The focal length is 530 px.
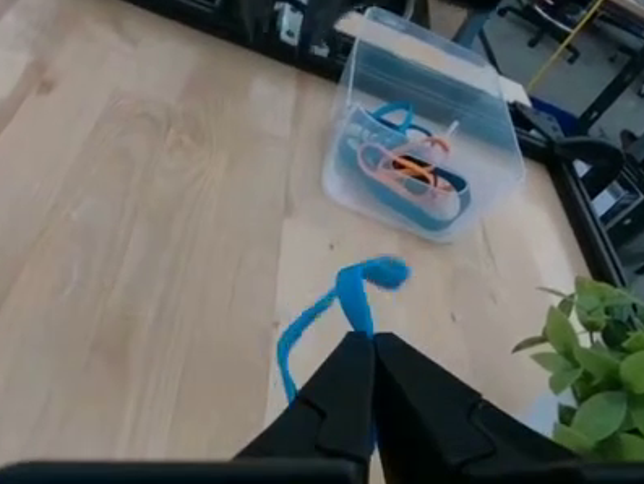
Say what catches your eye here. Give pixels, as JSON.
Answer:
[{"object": "clear bin", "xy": [422, 127]}]

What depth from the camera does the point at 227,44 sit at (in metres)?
0.492

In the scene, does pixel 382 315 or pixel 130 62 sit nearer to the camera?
pixel 382 315

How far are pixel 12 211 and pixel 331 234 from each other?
20.1 centimetres

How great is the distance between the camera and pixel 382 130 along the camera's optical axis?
0.362m

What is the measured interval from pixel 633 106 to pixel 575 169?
3.053 metres

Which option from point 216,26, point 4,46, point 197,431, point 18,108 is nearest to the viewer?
point 197,431

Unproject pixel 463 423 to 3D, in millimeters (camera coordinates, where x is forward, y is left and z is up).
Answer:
(66, -18, -23)

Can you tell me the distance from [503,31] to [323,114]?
3250 millimetres

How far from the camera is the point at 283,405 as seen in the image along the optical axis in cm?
27.9

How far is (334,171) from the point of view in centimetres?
39.5

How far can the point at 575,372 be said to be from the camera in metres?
0.232

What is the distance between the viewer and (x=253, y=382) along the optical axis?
280 mm

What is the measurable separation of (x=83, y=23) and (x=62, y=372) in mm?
308

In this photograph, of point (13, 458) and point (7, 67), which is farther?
point (7, 67)

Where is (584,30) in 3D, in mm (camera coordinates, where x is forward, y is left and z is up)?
(3609, -1783, 1433)

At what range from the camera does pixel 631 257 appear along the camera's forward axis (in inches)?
73.82

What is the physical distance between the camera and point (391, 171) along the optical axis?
15.03 inches
